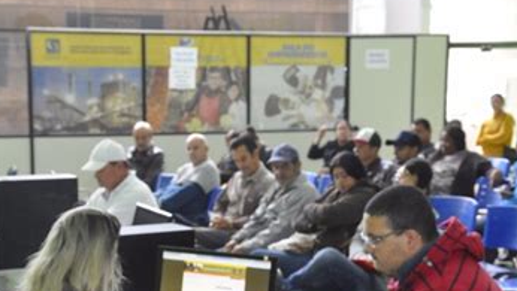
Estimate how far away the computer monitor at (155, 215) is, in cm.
384.8
